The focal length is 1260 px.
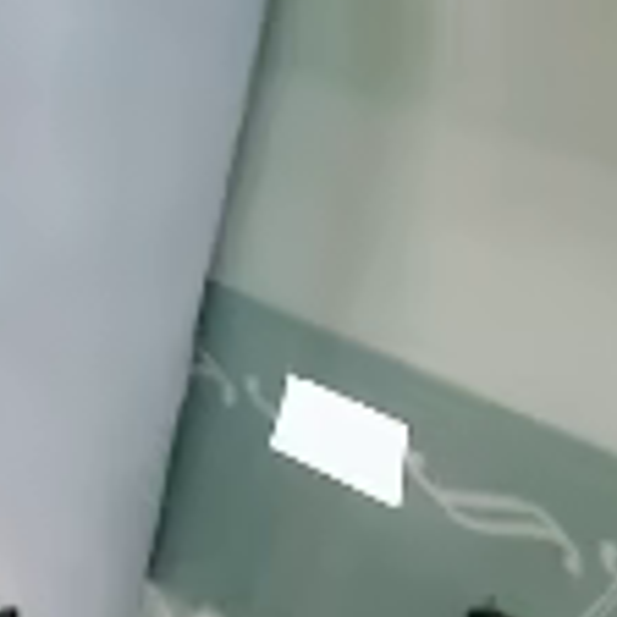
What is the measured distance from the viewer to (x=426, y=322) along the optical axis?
210 mm

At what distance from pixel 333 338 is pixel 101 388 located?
2.23 inches

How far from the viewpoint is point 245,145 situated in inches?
8.69

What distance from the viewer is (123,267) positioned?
24.6cm

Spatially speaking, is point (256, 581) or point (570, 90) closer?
point (570, 90)

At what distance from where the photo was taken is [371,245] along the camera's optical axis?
211mm

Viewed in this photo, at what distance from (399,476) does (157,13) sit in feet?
0.300

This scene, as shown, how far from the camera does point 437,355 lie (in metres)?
0.211

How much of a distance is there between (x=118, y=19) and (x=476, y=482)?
0.102 metres

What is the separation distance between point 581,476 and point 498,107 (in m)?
0.059

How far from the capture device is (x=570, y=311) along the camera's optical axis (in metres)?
0.192

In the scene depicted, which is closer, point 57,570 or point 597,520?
point 597,520

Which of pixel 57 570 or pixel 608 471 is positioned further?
pixel 57 570

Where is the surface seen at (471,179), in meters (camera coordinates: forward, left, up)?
(0.195, -0.024, 0.019)

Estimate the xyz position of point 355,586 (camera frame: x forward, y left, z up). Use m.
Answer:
(0.244, -0.009, -0.054)

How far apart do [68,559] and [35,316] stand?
5.7 cm

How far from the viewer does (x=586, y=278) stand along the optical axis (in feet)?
0.618

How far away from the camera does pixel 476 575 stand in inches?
8.78

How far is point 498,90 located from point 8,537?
16.3 cm

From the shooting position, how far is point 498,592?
0.221 m

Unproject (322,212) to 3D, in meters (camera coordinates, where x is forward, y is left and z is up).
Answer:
(0.215, -0.002, 0.016)
